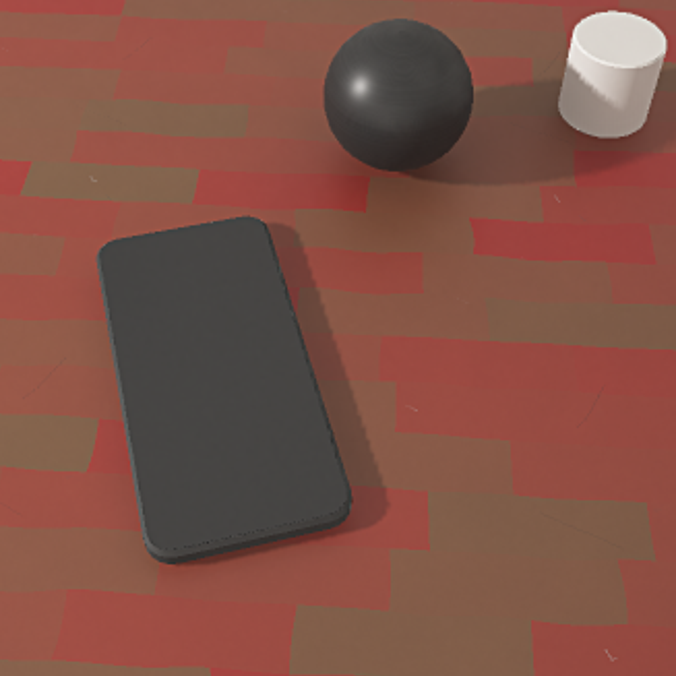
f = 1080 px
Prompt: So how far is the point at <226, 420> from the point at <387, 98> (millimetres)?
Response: 152 millimetres

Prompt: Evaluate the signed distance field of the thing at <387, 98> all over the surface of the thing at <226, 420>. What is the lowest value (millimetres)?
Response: 50 millimetres

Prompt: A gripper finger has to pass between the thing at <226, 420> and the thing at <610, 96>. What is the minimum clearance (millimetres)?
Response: 160 millimetres

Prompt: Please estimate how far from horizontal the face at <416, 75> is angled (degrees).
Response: 37 degrees

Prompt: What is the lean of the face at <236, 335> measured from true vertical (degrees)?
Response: 90 degrees

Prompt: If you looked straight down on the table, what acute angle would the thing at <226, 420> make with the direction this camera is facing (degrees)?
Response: 16 degrees

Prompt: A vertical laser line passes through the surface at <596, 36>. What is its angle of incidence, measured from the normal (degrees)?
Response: 0 degrees

